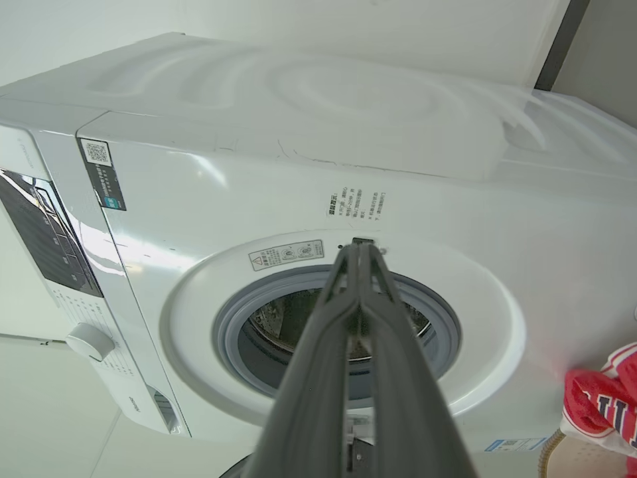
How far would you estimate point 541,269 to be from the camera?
321 millimetres

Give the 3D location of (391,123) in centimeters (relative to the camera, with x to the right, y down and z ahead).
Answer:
(8.3, -13.2, 36.5)

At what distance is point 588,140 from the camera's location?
404mm

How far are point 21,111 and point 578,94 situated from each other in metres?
0.921

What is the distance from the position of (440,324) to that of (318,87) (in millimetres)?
363

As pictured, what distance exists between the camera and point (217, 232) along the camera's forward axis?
32.2 cm

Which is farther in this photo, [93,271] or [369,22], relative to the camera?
[369,22]

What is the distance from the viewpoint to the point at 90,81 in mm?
366

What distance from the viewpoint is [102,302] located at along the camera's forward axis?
0.411m

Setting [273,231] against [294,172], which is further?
[273,231]

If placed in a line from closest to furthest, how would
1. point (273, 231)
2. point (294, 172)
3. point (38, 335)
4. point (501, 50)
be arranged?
point (294, 172) → point (273, 231) → point (501, 50) → point (38, 335)

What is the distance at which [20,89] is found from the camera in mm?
329

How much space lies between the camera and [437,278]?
36.8cm

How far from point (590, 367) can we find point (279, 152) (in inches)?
20.77

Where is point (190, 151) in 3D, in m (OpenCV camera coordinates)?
(-0.102, -0.070, 0.274)

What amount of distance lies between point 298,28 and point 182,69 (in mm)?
414

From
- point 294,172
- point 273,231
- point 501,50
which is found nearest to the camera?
point 294,172

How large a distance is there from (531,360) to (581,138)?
0.319m

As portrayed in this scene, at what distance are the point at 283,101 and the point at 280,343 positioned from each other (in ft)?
1.389

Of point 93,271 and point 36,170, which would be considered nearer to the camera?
point 36,170

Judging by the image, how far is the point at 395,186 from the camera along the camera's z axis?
0.904ft

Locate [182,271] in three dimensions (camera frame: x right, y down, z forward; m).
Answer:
(-0.141, 0.033, 0.359)

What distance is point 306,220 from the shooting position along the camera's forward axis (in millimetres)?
305
